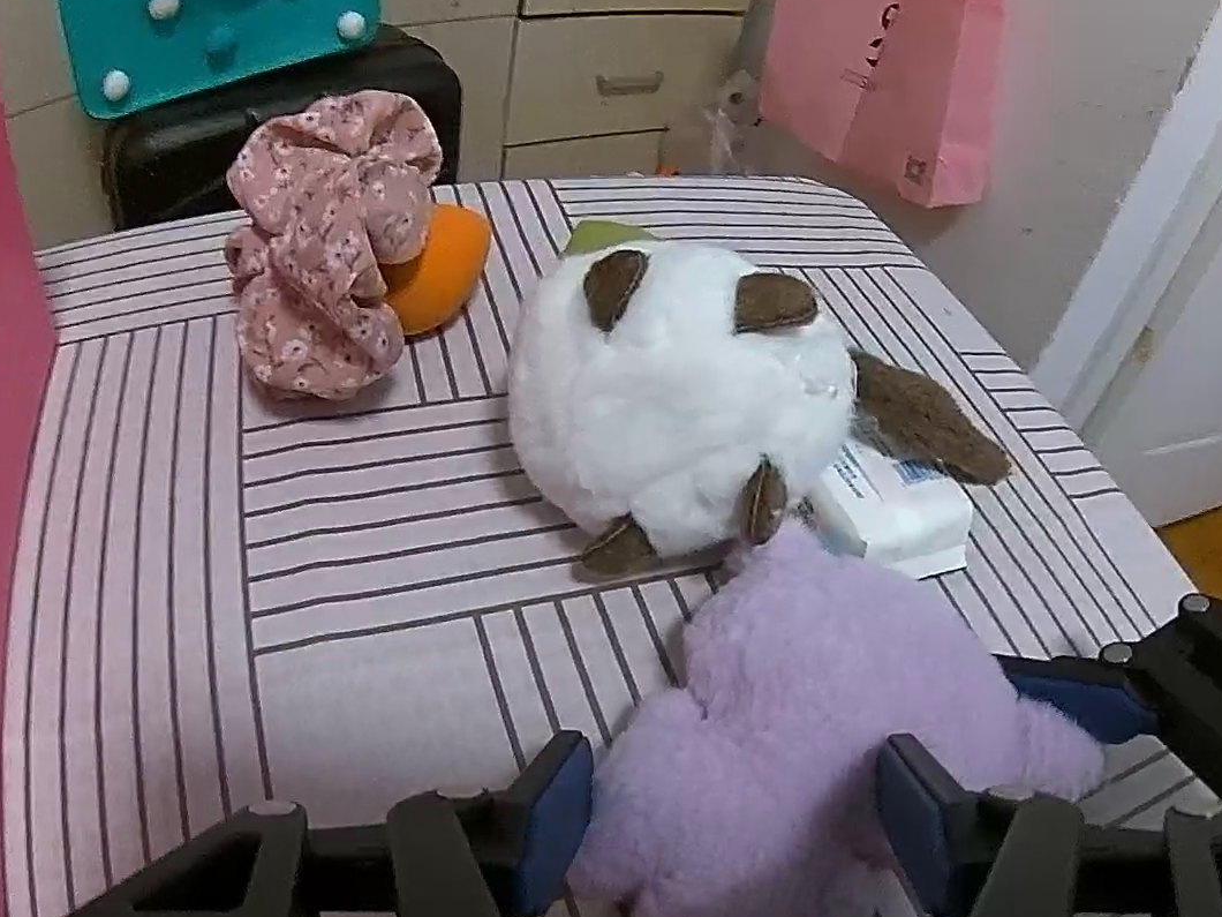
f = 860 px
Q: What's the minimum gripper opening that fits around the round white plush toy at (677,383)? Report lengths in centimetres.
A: 8.2 centimetres.
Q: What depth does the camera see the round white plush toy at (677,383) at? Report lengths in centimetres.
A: 18.2 centimetres.
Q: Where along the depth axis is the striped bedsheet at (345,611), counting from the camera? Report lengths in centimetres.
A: 19.2 centimetres.
